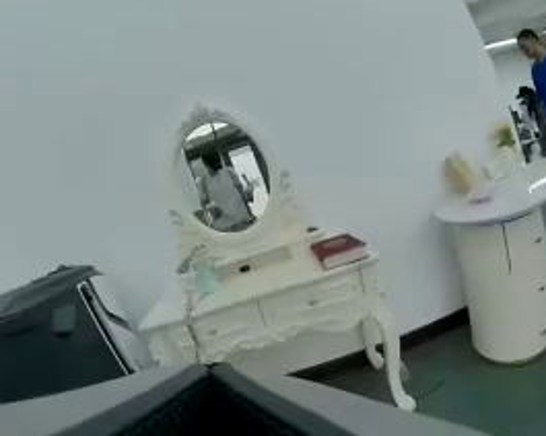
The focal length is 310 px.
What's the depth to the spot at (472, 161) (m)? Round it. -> approximately 1.60 metres
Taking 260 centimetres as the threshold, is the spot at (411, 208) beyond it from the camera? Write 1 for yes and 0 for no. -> 0
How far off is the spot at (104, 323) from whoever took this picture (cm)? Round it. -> approximately 112 centimetres
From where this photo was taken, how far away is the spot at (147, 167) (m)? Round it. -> approximately 1.45 metres
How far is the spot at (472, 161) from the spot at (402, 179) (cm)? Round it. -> approximately 45 centimetres
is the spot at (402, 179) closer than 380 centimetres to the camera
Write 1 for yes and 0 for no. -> 1
